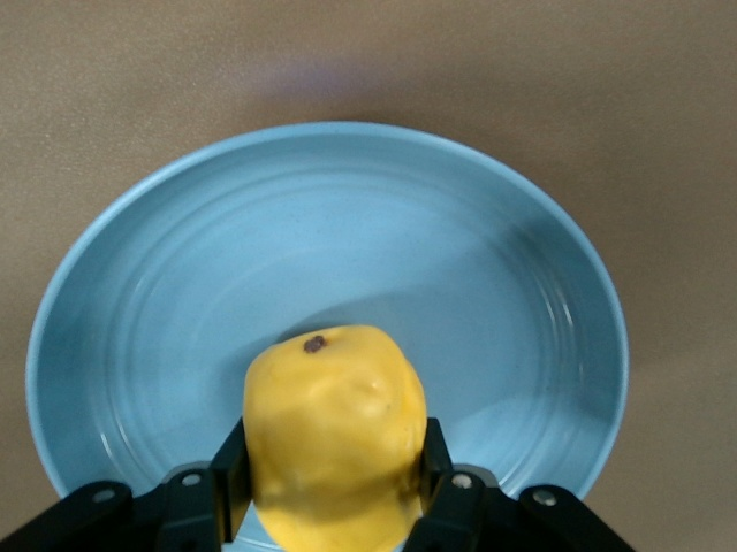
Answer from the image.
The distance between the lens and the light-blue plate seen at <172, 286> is 0.151 m.
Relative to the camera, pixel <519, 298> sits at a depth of 0.158 m.
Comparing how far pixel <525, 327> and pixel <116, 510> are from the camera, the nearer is pixel <116, 510>.
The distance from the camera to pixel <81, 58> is 0.131 m.
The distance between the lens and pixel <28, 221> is 0.145 m.
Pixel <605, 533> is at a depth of 0.094 m.
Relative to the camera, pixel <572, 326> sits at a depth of 0.155 m.
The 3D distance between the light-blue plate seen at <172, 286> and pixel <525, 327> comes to 0.125 m.
